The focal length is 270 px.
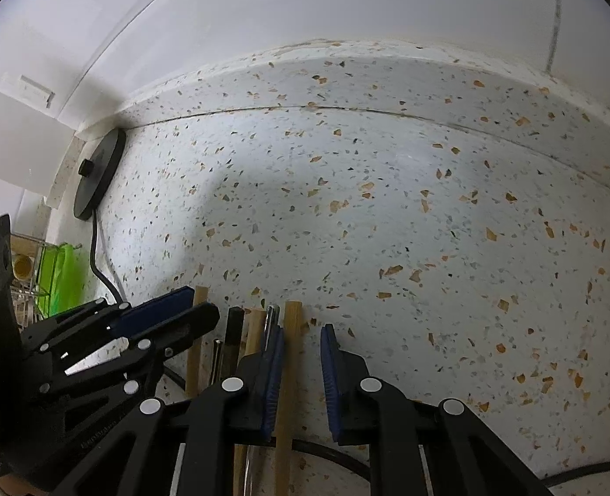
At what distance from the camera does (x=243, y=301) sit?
6.10 inches

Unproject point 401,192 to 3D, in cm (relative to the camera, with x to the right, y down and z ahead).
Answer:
(4.9, -2.9, 13.2)

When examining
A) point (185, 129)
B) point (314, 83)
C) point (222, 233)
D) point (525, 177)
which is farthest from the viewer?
point (185, 129)

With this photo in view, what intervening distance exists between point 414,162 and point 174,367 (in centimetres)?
20.5

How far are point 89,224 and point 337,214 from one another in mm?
382

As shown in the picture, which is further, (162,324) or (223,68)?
(223,68)

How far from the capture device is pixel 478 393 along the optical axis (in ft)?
0.297

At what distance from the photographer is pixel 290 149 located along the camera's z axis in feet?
0.558

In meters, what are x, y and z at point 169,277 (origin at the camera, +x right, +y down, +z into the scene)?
(-0.105, 0.021, 0.190)

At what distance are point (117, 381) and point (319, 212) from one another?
0.132 meters

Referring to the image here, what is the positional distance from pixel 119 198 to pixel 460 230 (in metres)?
0.344

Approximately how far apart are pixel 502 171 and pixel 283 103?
0.151m

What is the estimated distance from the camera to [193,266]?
0.591 ft

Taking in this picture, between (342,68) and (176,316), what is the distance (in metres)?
0.161

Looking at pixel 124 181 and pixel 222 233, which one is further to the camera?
pixel 124 181

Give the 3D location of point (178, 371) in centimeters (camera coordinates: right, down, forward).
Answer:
(-9.1, 8.7, 16.4)

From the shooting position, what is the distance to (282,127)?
180 mm

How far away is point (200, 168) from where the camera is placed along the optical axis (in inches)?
8.14

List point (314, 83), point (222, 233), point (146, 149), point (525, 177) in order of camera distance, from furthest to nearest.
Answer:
point (146, 149) > point (222, 233) > point (314, 83) > point (525, 177)

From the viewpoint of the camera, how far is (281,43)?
0.134 metres

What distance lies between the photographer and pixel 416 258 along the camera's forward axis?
121 millimetres

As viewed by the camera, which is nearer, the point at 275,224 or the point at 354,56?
the point at 354,56

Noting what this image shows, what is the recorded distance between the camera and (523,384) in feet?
0.267
